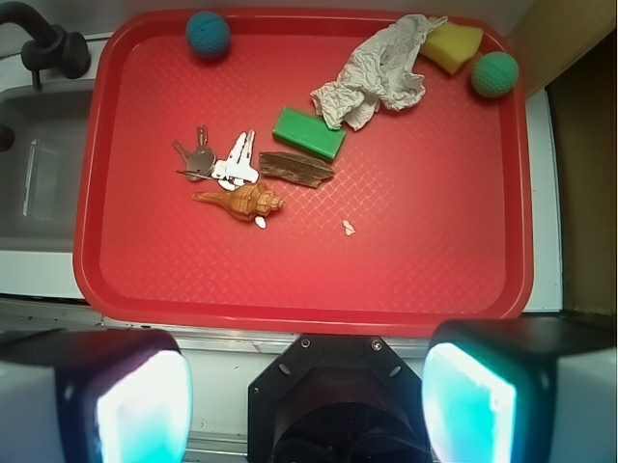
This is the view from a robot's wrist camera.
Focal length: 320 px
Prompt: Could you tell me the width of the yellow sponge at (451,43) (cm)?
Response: 4.5 centimeters.

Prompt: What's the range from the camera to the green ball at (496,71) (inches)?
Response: 10.6 inches.

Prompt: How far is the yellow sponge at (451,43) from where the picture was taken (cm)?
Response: 28.5 centimeters.

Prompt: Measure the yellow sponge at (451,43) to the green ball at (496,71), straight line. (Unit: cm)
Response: 5.0 centimeters.

